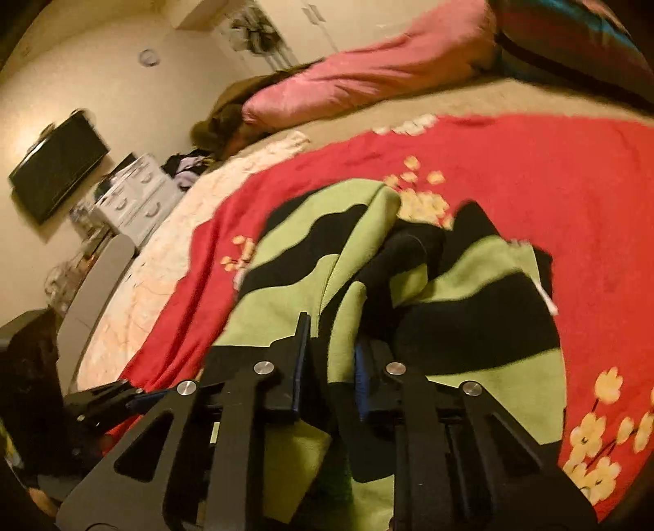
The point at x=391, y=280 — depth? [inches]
4.7 inches

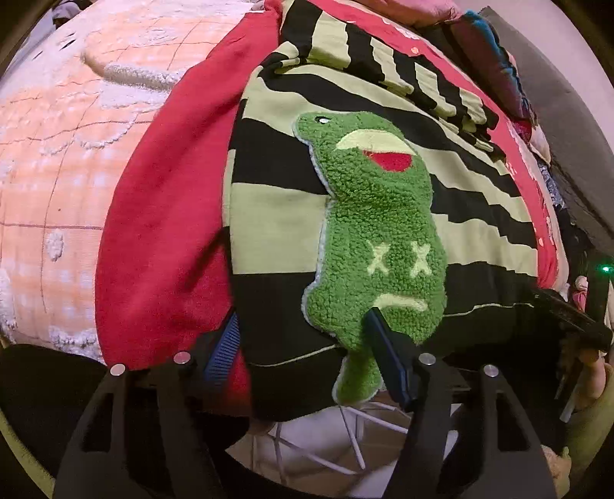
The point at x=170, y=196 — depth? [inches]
4.1 inches

